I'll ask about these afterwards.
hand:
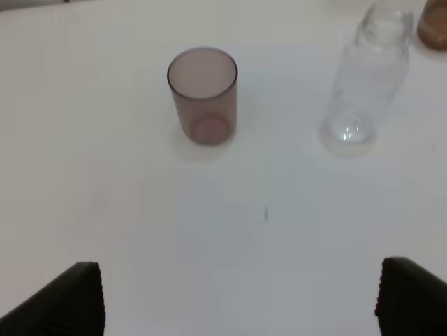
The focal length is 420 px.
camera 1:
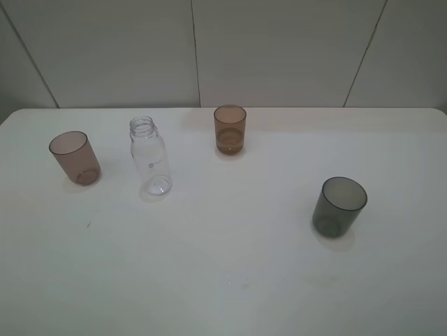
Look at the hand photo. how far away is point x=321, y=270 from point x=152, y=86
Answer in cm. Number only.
29.6
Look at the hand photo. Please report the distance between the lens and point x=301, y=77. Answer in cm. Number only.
51.9
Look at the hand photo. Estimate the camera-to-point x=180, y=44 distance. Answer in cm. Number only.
56.7
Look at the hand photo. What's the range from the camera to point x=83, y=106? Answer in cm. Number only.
51.4
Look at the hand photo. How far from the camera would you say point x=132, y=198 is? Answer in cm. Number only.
43.9
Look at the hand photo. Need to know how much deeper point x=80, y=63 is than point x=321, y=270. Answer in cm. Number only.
17.2
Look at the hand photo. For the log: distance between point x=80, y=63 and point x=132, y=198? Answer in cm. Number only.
22.4
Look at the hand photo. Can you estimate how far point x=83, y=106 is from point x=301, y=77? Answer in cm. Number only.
26.6
